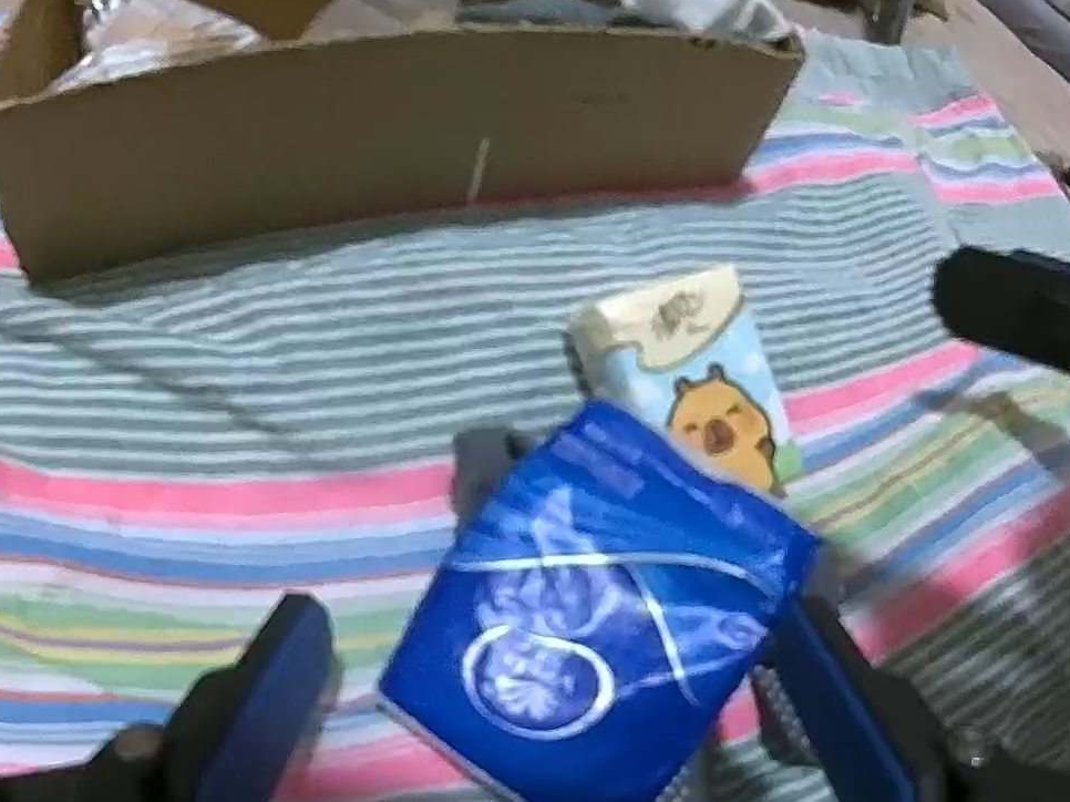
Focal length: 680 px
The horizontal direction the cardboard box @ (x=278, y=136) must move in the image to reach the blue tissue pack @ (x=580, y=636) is right.
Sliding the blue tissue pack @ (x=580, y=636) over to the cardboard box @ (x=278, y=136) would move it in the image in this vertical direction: up.
